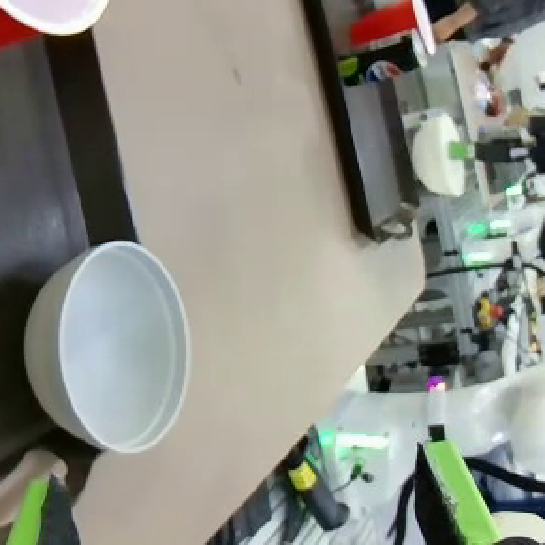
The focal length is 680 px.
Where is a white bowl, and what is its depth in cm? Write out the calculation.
Pixel: (106, 337)
Edge pixels: (107, 245), (107, 450)
Size in the image = 450 − 245 = 205 px
Physical size ≈ 11.4 cm
Depth = focal length × physical size ÷ size in the image = 680 × 11.4 ÷ 205 = 37.8 cm
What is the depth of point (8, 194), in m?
0.38
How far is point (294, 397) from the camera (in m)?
0.67
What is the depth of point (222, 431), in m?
0.55
